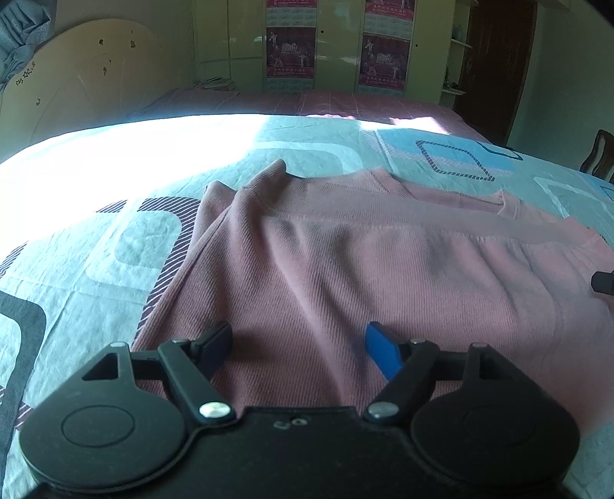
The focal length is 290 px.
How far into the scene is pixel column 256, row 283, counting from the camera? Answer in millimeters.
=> 183 mm
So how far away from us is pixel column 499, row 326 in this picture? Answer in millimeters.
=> 142 mm
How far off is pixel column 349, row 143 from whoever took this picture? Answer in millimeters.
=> 368 mm
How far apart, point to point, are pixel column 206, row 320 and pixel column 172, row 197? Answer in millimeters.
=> 170 mm
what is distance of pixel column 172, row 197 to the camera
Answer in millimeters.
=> 270 mm
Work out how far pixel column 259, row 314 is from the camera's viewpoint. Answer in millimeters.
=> 169 mm
